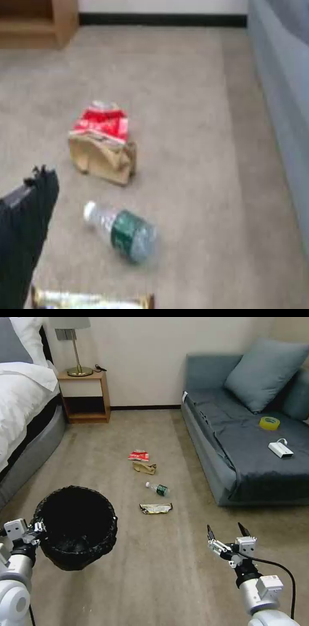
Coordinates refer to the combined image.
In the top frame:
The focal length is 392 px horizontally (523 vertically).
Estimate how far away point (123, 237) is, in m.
0.719
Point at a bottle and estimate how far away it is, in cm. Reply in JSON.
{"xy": [123, 230], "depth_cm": 72.1}
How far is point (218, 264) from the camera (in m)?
0.747
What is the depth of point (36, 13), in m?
1.764
